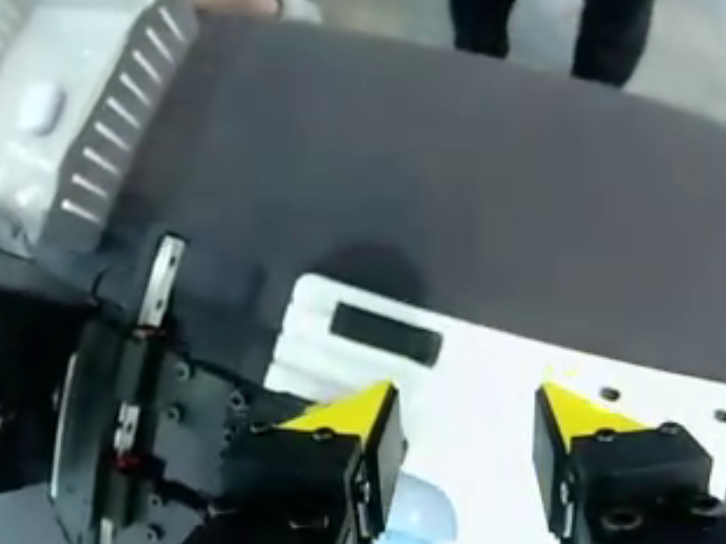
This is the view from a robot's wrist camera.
Q: What distance is the spot at pixel (x=458, y=316) from the camera at, in inches?
A: Close to 11.3 inches.
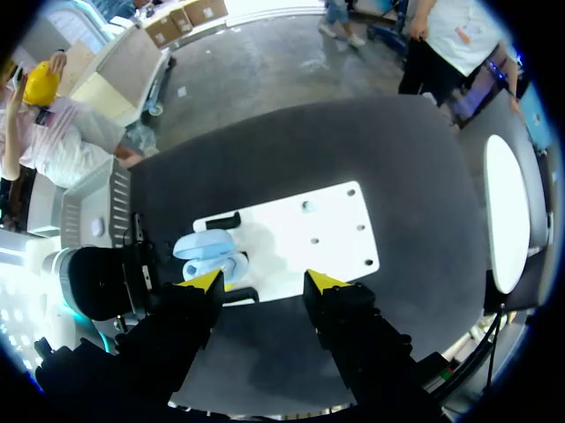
Q: What distance is the spot at pixel (x=273, y=186) from the camera at, in inches?
A: Close to 12.4 inches.
